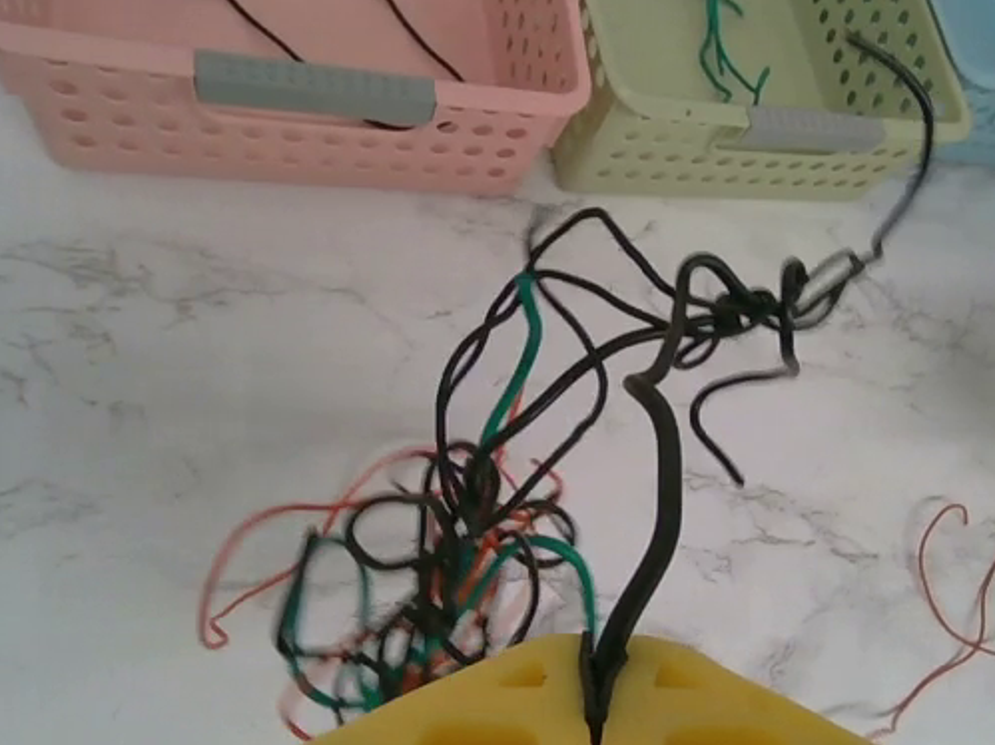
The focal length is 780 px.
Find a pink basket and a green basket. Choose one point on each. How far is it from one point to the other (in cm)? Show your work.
Pink basket: pixel (136, 72), depth ≈ 24.8 cm
Green basket: pixel (836, 124), depth ≈ 35.6 cm
Gap in the image plane ≈ 26.1 cm
Depth gap = 35.6 - 24.8 = 10.8 cm
Straight-line distance = √(gap in the image plane² + depth gap²) = √(26.1² + 10.8²) = 28.2 cm
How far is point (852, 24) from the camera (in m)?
0.454
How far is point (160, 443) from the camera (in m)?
0.293
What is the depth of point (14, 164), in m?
0.302
